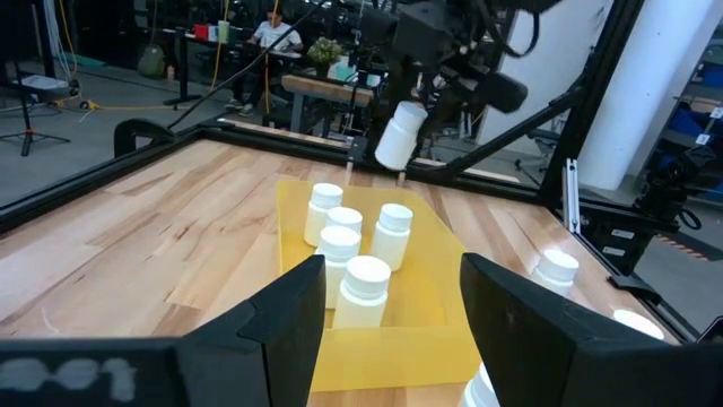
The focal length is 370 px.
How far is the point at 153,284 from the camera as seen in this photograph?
330mm

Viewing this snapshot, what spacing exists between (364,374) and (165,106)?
408.0 centimetres

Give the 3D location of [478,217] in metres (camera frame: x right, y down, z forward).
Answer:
(0.198, 0.017, 0.634)

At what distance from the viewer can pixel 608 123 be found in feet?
11.763

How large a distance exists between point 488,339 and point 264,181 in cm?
54.9

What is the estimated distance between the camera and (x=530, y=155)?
146.34 inches

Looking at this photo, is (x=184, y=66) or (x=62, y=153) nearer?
(x=62, y=153)

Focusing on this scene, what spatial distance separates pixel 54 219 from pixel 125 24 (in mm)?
4493

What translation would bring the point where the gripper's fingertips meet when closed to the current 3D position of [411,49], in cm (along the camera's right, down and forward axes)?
(3.2, -16.0, 21.5)

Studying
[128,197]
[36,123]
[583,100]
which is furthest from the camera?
[36,123]

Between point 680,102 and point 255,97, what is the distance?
170.62 inches

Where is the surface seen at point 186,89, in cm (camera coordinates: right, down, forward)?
(-197.1, -130.9, 404.1)

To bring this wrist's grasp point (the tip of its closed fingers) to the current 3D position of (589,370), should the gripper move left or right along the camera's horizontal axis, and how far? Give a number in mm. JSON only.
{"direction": "right", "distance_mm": 23}

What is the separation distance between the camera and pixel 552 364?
2.44 inches

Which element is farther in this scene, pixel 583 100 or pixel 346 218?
pixel 583 100

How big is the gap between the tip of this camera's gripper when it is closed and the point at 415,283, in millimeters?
317

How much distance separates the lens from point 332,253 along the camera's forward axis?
32.1 centimetres

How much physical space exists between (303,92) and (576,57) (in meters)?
3.198

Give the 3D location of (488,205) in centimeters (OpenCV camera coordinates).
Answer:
(23.7, -0.5, 69.8)

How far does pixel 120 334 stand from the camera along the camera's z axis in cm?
27.5

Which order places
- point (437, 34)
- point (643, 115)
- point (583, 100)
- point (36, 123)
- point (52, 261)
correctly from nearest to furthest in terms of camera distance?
point (437, 34)
point (52, 261)
point (583, 100)
point (36, 123)
point (643, 115)

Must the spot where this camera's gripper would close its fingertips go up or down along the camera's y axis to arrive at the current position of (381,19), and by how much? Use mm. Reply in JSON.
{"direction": "up", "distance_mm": 207}

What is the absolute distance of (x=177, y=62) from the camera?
3.995 m

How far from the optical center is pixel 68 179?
44.7cm

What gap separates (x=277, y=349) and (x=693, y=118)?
5001 mm

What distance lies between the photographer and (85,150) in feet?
7.999

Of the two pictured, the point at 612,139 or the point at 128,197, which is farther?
the point at 612,139
